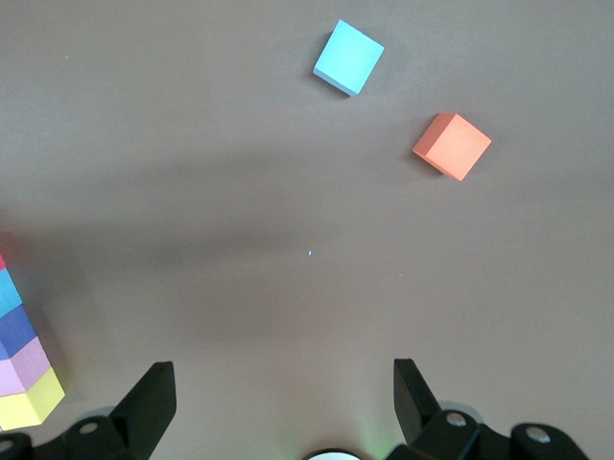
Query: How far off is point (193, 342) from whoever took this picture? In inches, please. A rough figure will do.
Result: 24 inches
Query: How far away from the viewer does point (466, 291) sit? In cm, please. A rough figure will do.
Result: 59 centimetres
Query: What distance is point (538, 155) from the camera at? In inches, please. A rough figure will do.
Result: 21 inches
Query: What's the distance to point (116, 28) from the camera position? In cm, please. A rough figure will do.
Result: 46 centimetres
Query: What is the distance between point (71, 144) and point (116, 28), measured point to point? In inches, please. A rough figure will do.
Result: 6 inches
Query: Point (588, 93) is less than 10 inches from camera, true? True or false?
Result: false
